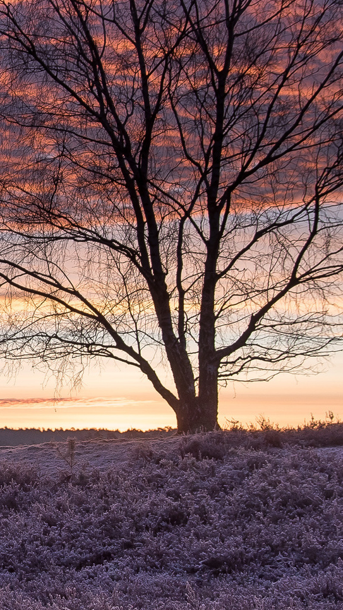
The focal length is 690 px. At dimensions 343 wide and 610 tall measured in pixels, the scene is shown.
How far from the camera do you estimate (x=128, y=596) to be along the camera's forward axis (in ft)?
18.3

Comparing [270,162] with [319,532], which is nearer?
[319,532]

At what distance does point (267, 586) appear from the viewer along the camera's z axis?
5.94 metres

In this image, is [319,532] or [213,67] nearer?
[319,532]

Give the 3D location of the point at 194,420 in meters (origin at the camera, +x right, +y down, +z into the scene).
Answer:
(0.39, 1.99, 12.21)

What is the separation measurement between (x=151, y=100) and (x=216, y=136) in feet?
4.94

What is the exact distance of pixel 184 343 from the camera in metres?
12.3

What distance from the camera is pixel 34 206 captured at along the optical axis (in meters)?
11.8

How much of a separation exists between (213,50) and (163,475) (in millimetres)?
7663

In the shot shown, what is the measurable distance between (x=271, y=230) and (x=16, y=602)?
27.7 feet

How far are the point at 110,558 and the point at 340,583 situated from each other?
2.41 m

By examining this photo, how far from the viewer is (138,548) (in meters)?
7.04

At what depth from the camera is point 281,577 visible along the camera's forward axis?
6148mm

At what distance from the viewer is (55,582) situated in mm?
6048

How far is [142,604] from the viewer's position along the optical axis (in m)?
5.39

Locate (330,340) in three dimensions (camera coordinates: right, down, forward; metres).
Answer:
(2.76, 0.61, 12.22)

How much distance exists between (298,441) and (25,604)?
21.7ft

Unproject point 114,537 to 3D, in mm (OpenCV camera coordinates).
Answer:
(-592, 2396, 7365)

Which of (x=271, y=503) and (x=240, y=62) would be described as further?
(x=240, y=62)

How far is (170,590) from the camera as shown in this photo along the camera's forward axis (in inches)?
230

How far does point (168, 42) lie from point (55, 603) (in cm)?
952
